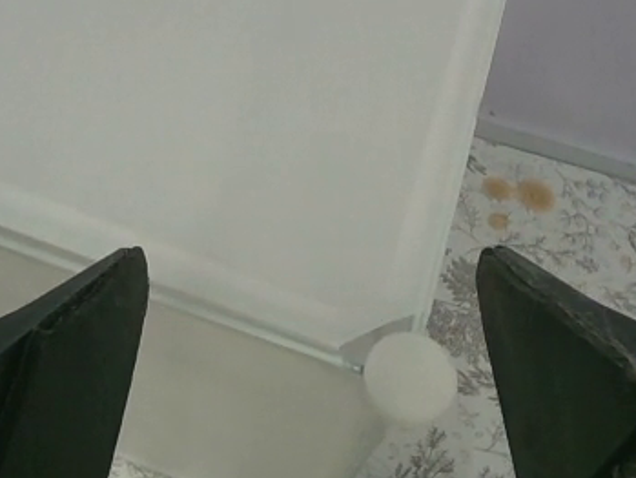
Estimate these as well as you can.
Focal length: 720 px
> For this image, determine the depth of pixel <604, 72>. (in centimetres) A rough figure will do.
About 69 centimeters.
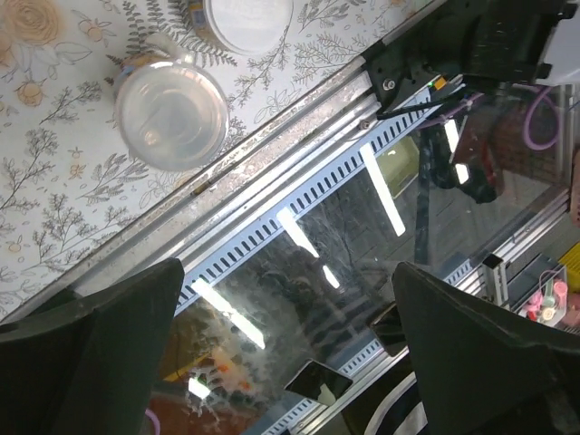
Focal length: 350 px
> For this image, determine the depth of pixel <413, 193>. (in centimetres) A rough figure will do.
About 54 centimeters.
